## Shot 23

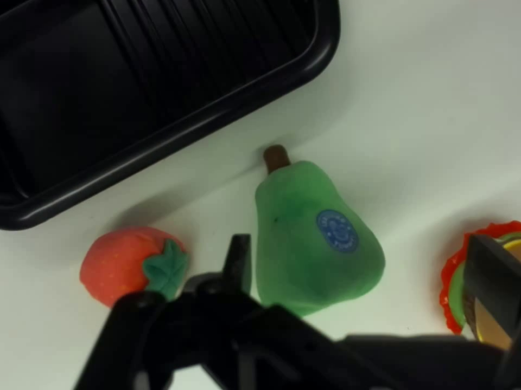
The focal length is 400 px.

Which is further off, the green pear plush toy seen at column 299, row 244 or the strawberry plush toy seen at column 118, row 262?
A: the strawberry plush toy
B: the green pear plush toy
A
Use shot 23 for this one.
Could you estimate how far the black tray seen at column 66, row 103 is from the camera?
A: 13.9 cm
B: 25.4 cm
B
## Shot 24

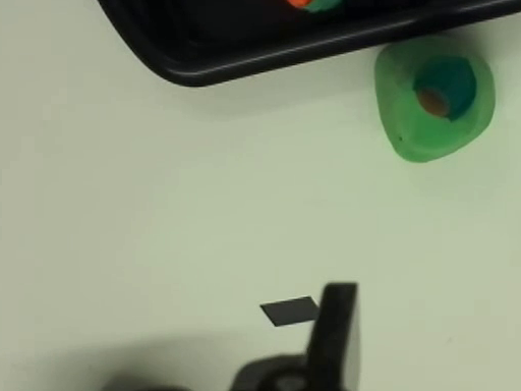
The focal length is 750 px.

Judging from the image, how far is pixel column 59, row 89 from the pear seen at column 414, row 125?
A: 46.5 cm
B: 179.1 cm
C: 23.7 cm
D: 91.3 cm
C
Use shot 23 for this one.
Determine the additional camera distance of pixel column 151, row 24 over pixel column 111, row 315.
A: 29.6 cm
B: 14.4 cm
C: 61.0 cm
B
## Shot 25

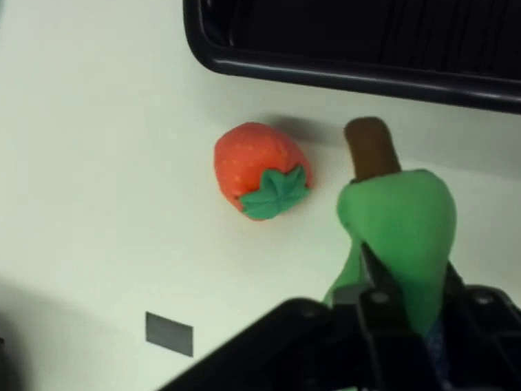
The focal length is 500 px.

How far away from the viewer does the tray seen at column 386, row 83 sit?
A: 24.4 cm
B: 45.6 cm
A
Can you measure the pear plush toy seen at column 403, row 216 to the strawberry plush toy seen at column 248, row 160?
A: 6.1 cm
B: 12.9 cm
B
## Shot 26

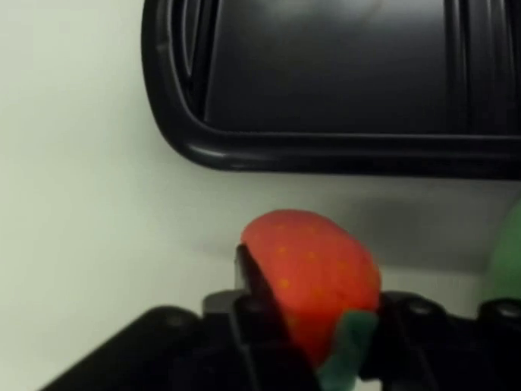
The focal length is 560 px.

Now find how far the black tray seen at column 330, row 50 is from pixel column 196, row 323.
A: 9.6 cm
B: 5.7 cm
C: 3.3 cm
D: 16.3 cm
D
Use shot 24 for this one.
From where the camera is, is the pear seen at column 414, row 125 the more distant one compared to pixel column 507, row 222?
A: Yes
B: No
B
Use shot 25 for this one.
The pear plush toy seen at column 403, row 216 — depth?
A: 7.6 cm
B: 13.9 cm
B
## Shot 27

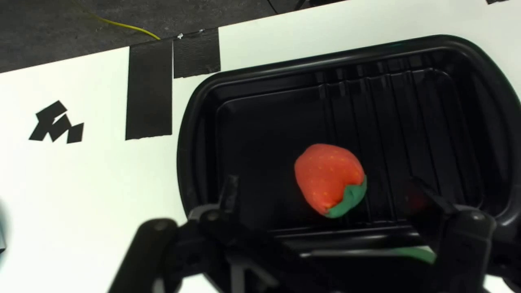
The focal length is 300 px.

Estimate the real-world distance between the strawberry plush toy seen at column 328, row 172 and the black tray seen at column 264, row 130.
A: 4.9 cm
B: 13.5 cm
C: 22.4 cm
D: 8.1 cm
D
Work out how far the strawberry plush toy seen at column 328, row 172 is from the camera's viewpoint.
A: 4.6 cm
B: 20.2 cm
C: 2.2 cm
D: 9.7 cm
B
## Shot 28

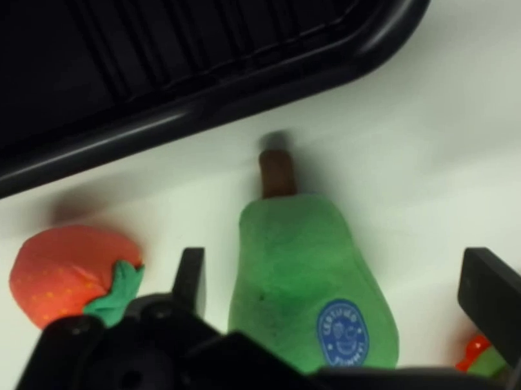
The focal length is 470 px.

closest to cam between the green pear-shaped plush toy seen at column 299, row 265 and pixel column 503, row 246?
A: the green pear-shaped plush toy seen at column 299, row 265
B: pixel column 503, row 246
A
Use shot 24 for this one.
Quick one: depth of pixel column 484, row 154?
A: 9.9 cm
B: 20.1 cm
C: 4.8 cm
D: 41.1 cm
D
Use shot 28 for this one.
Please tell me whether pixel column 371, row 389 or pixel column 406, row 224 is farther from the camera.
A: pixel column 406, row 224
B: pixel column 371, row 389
A
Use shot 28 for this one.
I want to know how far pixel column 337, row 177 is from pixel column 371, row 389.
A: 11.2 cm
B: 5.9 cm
A
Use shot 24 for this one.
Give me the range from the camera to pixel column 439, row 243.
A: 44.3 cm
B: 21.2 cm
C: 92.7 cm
A
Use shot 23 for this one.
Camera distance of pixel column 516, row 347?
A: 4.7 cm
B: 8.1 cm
B
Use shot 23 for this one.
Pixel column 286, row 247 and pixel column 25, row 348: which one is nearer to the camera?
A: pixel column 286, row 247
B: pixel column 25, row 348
A
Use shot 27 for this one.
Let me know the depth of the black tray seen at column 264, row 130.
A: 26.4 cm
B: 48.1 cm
A
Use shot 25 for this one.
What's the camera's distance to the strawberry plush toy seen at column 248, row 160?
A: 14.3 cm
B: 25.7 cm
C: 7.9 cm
B
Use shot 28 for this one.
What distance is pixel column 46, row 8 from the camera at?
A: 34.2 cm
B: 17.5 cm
B
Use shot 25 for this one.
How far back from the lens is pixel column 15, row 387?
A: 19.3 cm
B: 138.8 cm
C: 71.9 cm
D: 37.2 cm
D
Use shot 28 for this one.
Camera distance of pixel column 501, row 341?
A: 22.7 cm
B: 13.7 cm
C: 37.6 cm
B
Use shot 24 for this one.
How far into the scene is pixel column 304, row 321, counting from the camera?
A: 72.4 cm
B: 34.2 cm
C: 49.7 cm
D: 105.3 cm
C
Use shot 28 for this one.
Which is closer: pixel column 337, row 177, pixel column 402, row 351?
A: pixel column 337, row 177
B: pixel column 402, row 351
A
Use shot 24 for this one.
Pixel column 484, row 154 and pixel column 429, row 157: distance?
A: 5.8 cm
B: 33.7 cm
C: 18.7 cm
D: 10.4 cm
A
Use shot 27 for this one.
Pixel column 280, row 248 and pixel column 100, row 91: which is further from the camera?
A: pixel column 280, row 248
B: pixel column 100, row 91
B
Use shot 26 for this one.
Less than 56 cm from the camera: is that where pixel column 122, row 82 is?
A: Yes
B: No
A
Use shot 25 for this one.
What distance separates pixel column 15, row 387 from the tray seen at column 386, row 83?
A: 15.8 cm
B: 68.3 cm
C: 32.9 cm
C
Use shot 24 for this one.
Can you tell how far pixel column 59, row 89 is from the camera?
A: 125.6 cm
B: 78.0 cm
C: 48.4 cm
C
